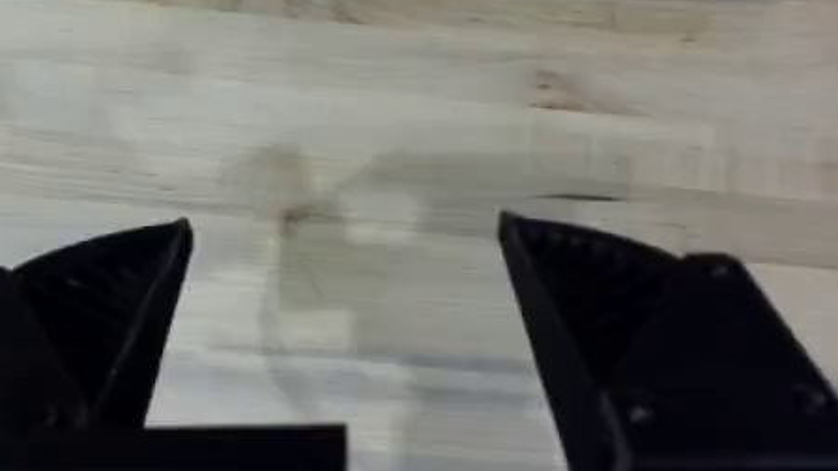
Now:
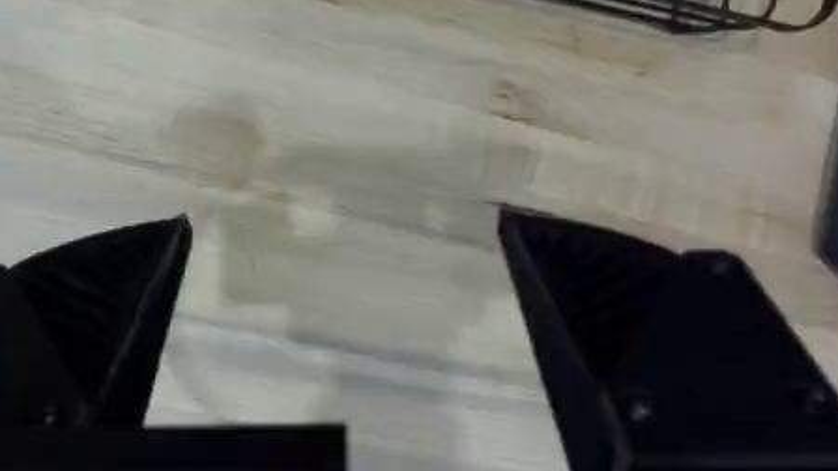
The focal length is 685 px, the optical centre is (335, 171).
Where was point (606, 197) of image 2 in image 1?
[671, 172]
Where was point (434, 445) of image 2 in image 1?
[528, 452]
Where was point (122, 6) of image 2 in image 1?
[158, 61]
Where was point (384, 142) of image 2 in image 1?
[428, 152]
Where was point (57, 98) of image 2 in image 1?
[110, 157]
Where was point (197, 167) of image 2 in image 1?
[249, 203]
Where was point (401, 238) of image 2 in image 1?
[460, 245]
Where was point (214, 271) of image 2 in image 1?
[280, 302]
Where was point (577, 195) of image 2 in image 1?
[638, 175]
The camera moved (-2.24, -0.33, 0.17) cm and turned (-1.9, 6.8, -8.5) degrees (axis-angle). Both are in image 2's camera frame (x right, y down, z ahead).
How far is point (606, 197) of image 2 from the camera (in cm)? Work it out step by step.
Same point in image 1: (671, 172)
Lens distortion: small
Without the rotation = (671, 172) rotated by (1.9, -6.8, 8.5) degrees = (573, 191)
Shift in x = 573 - 606 = -33 px
Pixels from centre = 573 - 335 = 238 px
Depth = (focal length * move right - pixels from centre * move ahead) / shift = (685 * (-2.24) - 238 * 0.17) / (-33) = (-1534.4 - 40.46) / (-33) = -1574.86 / (-33) = 47.7 cm
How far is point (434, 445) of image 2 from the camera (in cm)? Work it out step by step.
Same point in image 1: (528, 452)
Lens distortion: small
Without the rotation = (528, 452) rotated by (1.9, -6.8, 8.5) degrees = (401, 439)
Shift in x = 401 - 434 = -33 px
Pixels from centre = 401 - 335 = 66 px
Depth = (focal length * move right - pixels from centre * move ahead) / shift = (685 * (-2.24) - 66 * 0.17) / (-33) = (-1534.4 - 11.22) / (-33) = -1545.62 / (-33) = 46.8 cm
